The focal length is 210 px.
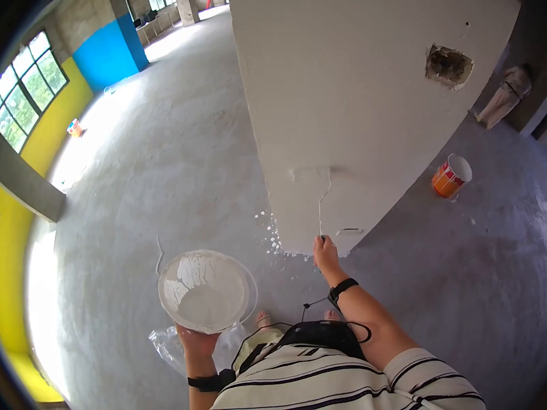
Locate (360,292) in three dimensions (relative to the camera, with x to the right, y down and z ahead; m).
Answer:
(0.196, 0.201, 0.422)

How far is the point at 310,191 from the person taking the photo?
25.10 inches

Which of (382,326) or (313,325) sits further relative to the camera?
(313,325)

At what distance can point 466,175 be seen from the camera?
1221 millimetres

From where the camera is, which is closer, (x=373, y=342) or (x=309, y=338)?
(x=373, y=342)

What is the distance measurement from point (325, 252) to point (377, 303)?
0.195 metres

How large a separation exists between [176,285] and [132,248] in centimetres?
158.5

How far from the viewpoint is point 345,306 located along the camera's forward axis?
1.365 feet

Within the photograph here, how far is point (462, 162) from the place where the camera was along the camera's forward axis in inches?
47.99

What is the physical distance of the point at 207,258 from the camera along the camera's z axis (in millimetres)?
439

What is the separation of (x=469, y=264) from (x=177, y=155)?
2988 mm

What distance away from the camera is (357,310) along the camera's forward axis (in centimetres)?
38.0

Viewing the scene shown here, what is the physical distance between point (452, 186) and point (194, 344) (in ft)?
6.690

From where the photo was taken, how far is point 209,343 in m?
0.390

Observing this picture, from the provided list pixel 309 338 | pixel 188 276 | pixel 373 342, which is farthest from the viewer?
pixel 188 276

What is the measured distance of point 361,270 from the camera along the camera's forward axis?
1.340 m

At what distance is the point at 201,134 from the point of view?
2048 millimetres

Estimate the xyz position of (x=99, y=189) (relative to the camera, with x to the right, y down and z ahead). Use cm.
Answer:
(-217.9, -20.6, 194.6)

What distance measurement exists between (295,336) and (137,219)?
71.94 inches

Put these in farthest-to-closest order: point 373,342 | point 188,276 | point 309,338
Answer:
1. point 188,276
2. point 309,338
3. point 373,342

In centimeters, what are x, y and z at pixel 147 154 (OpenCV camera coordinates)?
(-142.1, -55.9, 201.2)

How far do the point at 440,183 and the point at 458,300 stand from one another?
1073 mm
